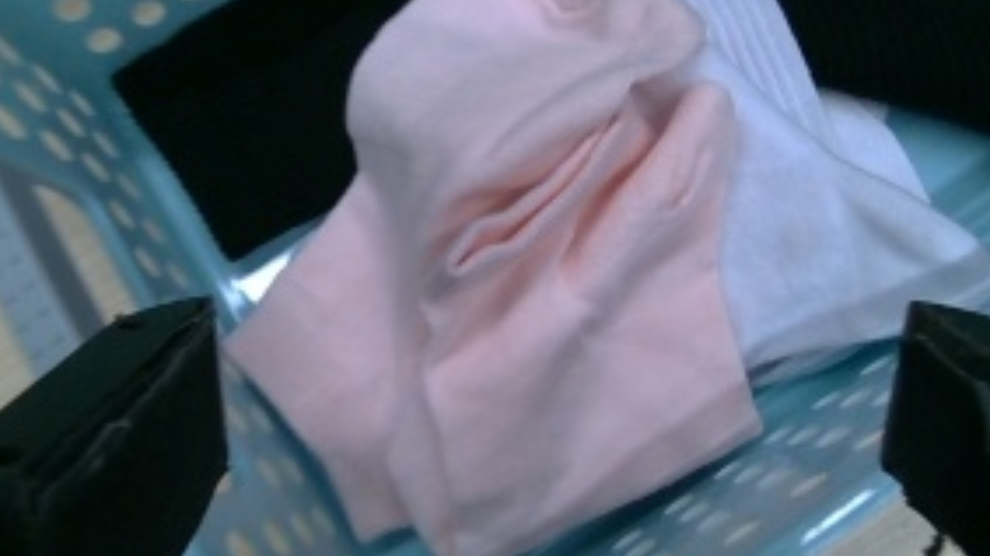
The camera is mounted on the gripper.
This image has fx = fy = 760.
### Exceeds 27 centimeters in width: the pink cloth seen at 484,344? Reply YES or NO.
NO

